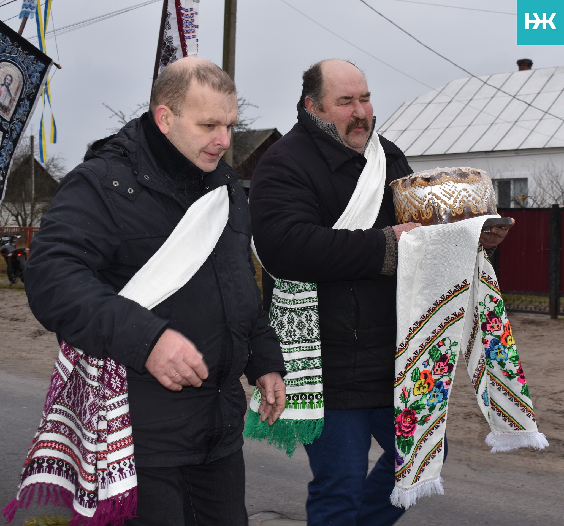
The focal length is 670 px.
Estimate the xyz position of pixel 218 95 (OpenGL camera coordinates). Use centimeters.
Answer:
(-19, 51, -204)

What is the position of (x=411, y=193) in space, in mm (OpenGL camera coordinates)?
(511, 274, -2641)

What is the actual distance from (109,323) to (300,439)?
3.99ft

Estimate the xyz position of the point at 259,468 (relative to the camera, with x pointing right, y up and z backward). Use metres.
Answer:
(-0.14, -1.33, -4.36)

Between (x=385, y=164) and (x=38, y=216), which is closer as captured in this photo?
(x=385, y=164)

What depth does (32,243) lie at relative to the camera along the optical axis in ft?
6.06

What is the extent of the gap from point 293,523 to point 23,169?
39796 mm

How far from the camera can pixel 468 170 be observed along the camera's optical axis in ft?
8.87

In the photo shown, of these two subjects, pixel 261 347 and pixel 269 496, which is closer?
pixel 261 347

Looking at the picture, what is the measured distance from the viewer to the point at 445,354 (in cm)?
265

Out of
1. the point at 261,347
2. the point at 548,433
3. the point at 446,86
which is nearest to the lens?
the point at 261,347

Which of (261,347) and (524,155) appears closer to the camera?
(261,347)

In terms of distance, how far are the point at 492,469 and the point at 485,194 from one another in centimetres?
225

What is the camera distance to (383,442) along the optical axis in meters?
2.84

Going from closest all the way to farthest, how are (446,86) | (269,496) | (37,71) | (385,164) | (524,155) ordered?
(385,164) → (269,496) → (37,71) → (524,155) → (446,86)

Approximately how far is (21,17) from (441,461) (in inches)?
301

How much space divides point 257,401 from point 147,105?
15088mm

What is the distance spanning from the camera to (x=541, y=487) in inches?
153

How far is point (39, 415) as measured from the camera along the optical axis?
557 cm

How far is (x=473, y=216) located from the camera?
8.60 ft

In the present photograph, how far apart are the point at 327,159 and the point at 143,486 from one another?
1451 millimetres

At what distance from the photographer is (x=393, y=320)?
8.83 feet

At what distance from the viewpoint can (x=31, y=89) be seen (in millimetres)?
6035
